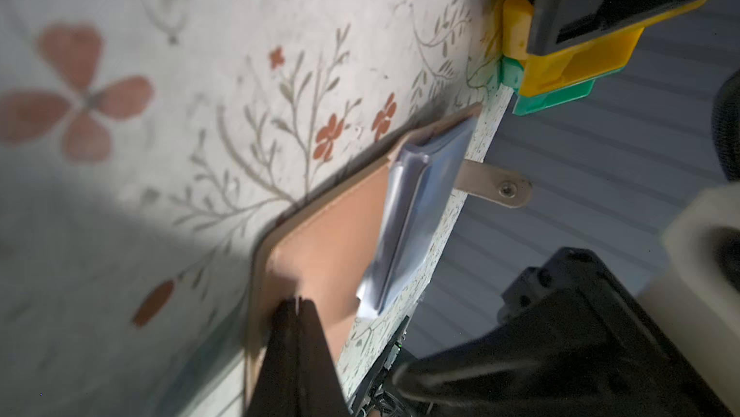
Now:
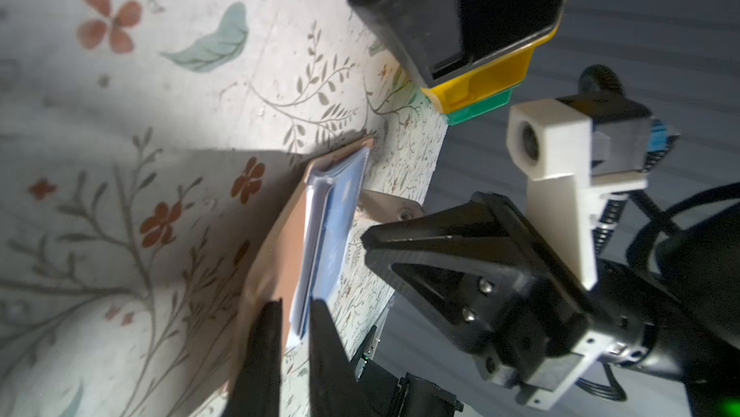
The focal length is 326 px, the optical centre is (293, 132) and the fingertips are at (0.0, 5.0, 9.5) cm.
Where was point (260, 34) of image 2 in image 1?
out of view
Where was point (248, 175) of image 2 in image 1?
[385, 112]
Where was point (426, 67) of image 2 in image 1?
[559, 24]
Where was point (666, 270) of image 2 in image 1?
out of view
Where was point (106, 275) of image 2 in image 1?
[287, 177]
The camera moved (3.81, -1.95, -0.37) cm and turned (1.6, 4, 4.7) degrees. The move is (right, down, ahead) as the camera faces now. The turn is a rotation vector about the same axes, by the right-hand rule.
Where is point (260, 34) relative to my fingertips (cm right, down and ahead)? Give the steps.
In image 1: out of view, so can't triangulate
Depth: about 9.7 cm
Right of the camera: about -1.0 cm
Down from the camera: about -2.7 cm
From the fingertips = (right, down, depth) - fingertips = (-1.0, -2.7, 9.7) - (0.0, 5.0, 9.5) = (-1.0, -7.7, 0.2) cm
Between the fingers? no
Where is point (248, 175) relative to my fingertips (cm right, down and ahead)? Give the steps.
In image 1: (385, 112)
Lens distortion: small
Without the rotation = (385, 112) rotated by (-1.6, -4, -4.7) degrees = (359, 115)
Disparity in x = 359 - 248 = 111 px
Pixels from centre = 359 - 293 = 66 px
Depth = (focal length * move right - pixels from centre * move ahead) / disparity = (326 * 3.81 - 66 * (-0.37)) / 111 = (1242.06 - (-24.42)) / 111 = 1266.48 / 111 = 11.4 cm
Right of the camera = (x - centre x) * depth / focal length = (248 - 293) * 11.4 / 326 = -1.6 cm
Down from the camera = (y - centre y) * depth / focal length = (175 - 132) * 11.4 / 326 = 1.5 cm
From the fingertips = (right, down, depth) - fingertips = (-1.6, 1.5, 11.4) - (0.0, 5.0, 9.5) = (-1.6, -3.5, 1.9) cm
Between the fingers? no
